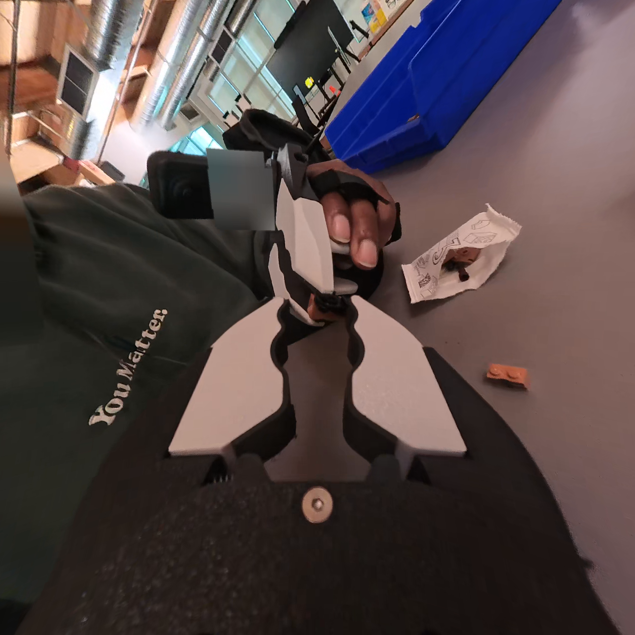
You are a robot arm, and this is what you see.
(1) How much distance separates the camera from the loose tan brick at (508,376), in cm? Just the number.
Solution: 13.2
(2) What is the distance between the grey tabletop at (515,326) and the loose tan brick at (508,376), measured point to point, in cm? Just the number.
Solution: 3.8
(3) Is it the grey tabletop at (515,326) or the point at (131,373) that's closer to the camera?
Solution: grey tabletop at (515,326)
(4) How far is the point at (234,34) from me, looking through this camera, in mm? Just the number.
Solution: 4702
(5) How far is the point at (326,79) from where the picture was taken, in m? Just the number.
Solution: 4.325
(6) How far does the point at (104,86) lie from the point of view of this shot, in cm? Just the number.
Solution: 309.4
